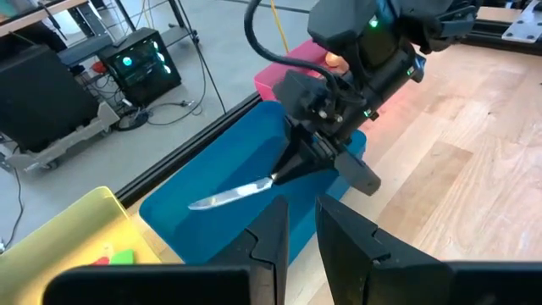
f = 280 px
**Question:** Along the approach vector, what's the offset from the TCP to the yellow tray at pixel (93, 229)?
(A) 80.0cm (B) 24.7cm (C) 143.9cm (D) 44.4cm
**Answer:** (B) 24.7cm

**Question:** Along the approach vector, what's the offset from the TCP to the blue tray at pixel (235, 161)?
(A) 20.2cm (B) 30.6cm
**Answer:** (B) 30.6cm

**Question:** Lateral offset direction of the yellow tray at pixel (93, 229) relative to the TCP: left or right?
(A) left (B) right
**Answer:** (A) left

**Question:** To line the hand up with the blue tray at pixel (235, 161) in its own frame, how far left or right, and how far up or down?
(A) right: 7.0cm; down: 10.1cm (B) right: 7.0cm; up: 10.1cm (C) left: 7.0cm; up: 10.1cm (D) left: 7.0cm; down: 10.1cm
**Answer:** (D) left: 7.0cm; down: 10.1cm

